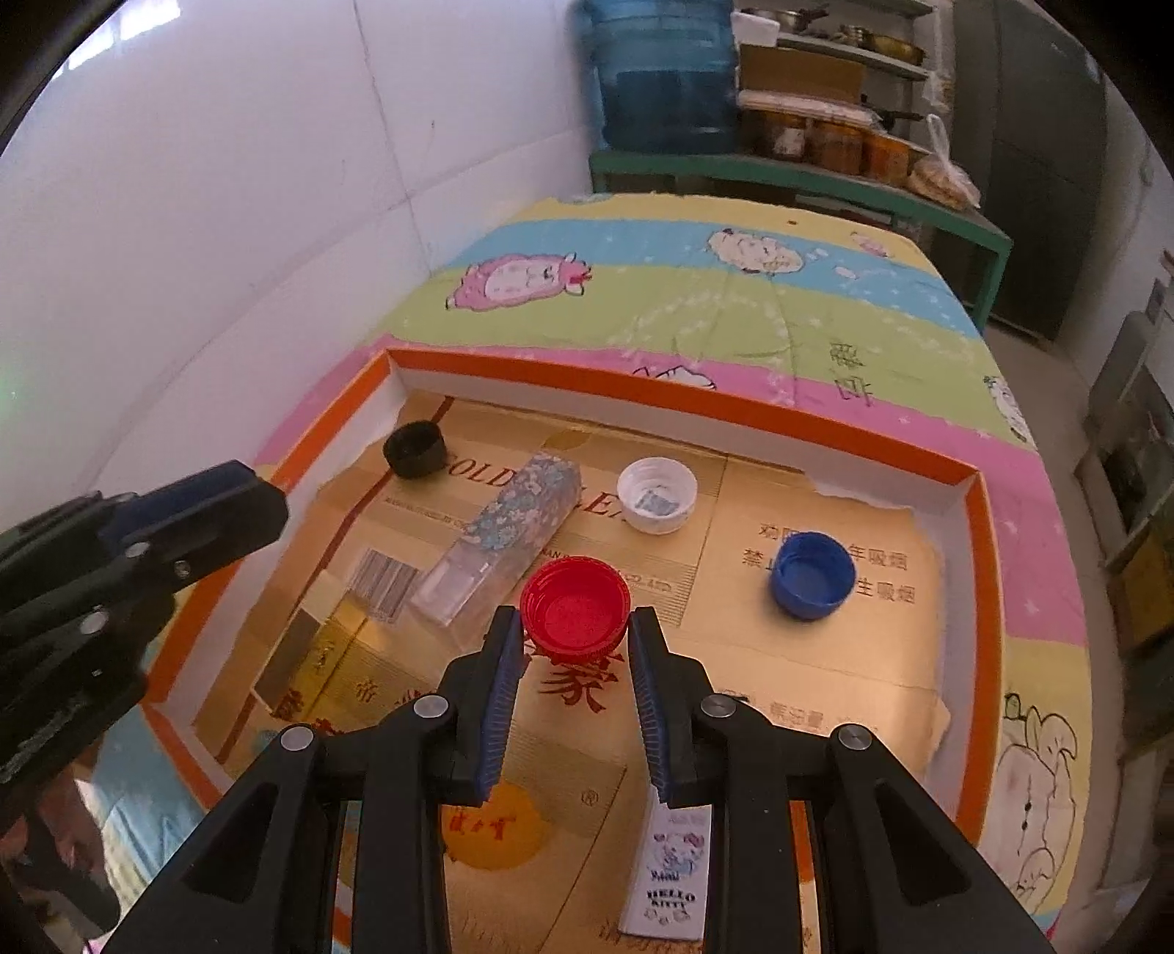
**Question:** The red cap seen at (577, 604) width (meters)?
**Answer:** Probably around 0.030m.

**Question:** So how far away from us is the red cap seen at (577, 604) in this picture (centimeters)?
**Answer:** Looks like 12.9cm.

